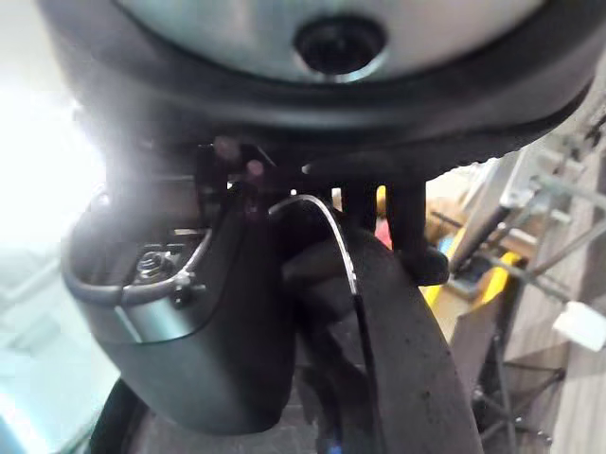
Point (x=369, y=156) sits 2.5 inches from the camera.
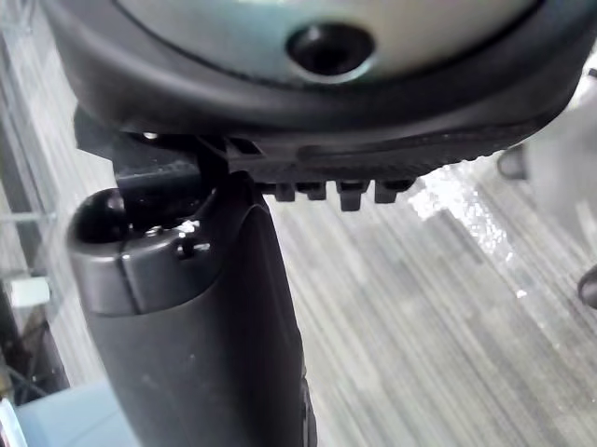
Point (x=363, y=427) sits 29.2 inches from the camera.
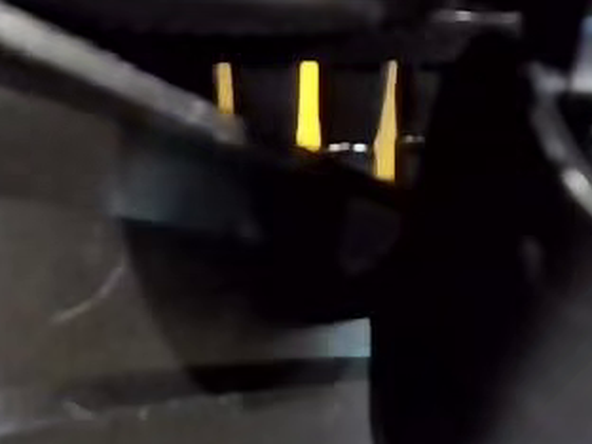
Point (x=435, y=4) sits 2.2 inches from the camera.
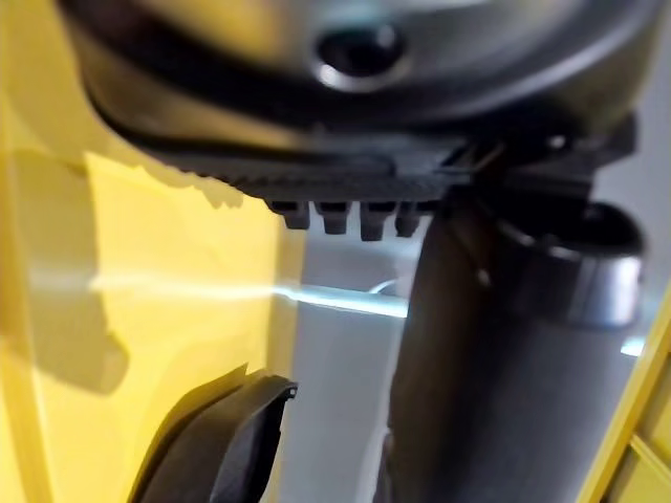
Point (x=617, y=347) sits 1.6 inches from the camera.
